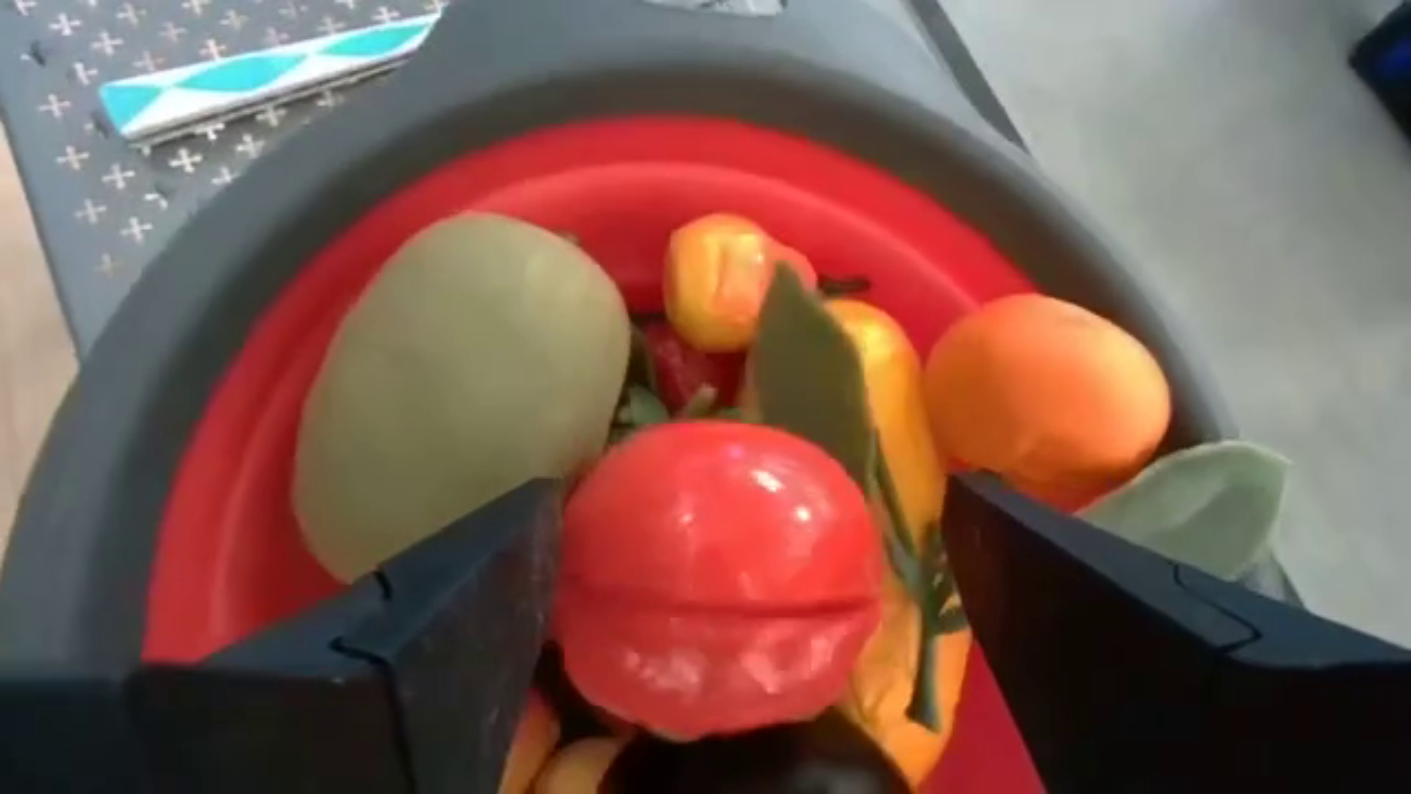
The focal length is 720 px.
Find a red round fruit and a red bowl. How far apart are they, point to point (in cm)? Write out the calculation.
Red round fruit: at (717, 576), depth ≈ 9.8 cm
Red bowl: at (243, 550), depth ≈ 12.0 cm
Difference in the image plane ≈ 7.9 cm
Depth difference = 12.0 − 9.8 = 2.2 cm
Straight-line distance = √(difference in the image plane² + depth difference²) = √(7.9² + 2.2²) = 8.2 cm
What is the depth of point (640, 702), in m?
0.103
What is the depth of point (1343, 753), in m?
0.049
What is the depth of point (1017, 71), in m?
1.643
